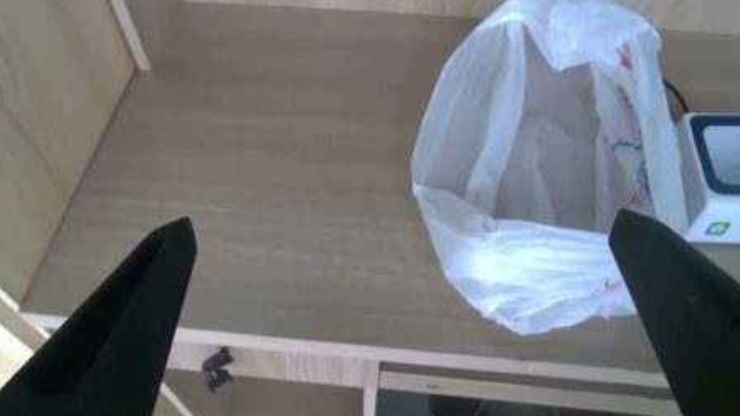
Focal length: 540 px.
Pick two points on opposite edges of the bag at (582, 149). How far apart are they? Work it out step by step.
Real span ≈ 22.2 cm
Opposite edges: (413, 179), (675, 134)
Span in pixels = √((675 - 413)² + (179 - 134)²) = 266 px
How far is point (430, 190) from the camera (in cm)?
50.5
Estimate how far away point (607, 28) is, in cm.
49.1
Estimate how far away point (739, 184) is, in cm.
48.4
